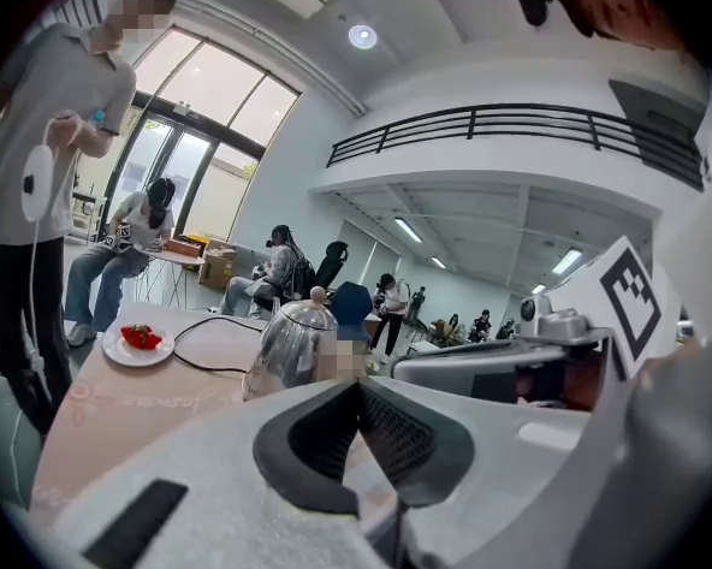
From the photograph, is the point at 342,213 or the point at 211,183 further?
the point at 342,213

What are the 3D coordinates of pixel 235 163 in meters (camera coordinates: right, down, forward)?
(-2.380, -2.413, 2.820)

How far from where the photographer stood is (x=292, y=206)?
368.5 cm

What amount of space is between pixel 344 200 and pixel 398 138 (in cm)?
222.1

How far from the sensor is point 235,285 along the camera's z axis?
1.518 meters

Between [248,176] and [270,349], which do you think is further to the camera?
[248,176]

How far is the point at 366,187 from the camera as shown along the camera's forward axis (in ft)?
11.067

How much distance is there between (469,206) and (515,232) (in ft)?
3.260

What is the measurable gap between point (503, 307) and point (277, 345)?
651.0 cm

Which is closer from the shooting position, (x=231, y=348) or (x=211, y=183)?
(x=231, y=348)

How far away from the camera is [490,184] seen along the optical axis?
1.844 meters

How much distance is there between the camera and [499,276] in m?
4.671

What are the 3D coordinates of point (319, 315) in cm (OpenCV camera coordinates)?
(-5.5, 4.6, 26.4)

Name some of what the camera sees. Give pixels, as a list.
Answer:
- black cord (200,367)

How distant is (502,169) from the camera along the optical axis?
51.26 inches

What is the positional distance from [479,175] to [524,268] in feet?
11.181

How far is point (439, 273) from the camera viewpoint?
20.346 feet

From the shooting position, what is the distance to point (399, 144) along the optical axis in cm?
244.2
